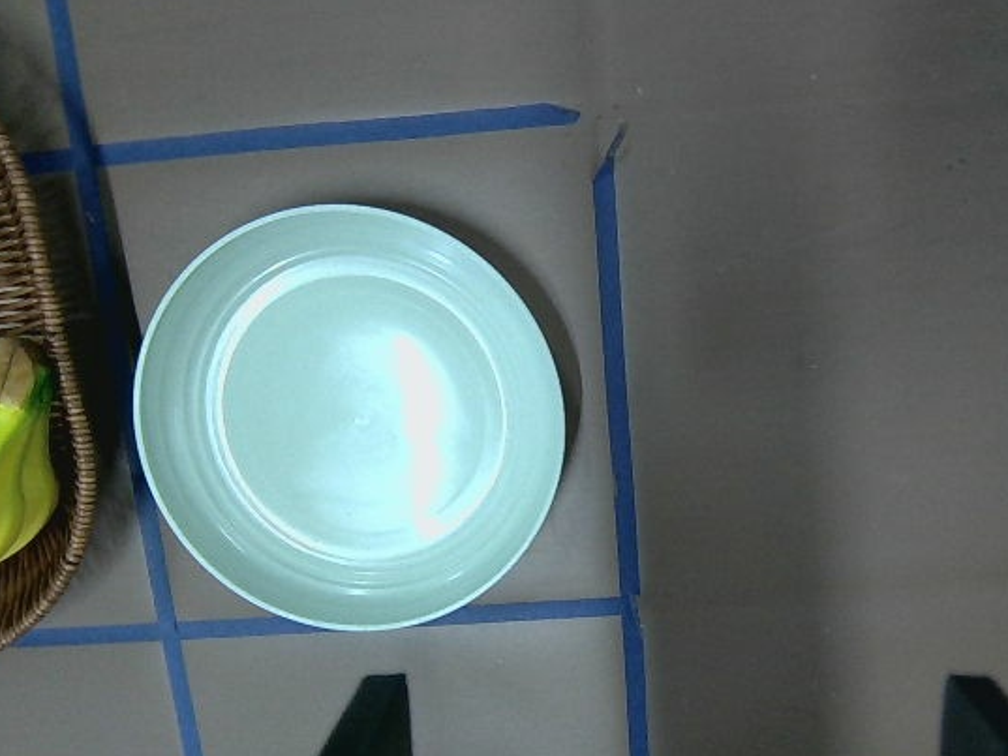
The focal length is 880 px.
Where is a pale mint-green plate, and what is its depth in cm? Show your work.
Pixel: (348, 404)
Edges: (134, 417), (562, 417)
Size in pixels = 562 − 134 = 428 px
Actual size ≈ 19.7 cm
Depth = focal length × actual size / size in pixels = 880 × 19.7 / 428 = 40.5 cm
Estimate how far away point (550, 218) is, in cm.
40.4
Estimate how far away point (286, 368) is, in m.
0.417
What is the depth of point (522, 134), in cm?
39.6
